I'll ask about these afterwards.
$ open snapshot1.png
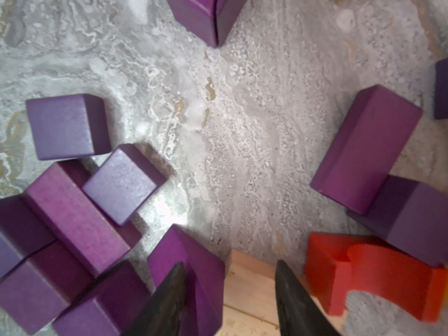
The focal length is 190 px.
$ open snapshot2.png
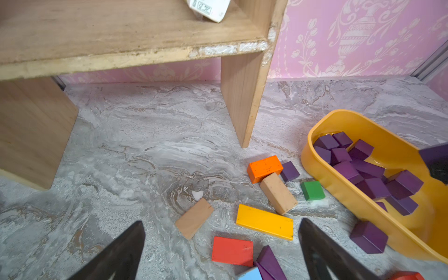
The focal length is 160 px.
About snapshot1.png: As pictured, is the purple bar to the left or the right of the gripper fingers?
left
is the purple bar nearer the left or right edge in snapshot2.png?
right
